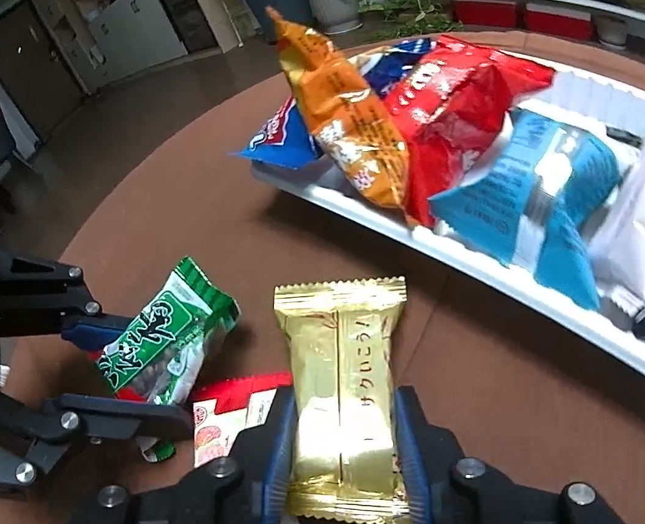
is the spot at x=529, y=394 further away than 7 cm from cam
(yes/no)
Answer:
Yes
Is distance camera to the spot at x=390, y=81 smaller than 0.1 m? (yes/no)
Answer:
No
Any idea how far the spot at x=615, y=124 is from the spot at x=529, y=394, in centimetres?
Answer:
It comes to 18.0 cm.
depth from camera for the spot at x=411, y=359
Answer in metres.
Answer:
That's 0.126 m.
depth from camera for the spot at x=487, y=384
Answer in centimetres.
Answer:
11.0 cm from the camera.
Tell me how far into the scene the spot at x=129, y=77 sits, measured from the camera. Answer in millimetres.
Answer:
3187 mm, roughly.
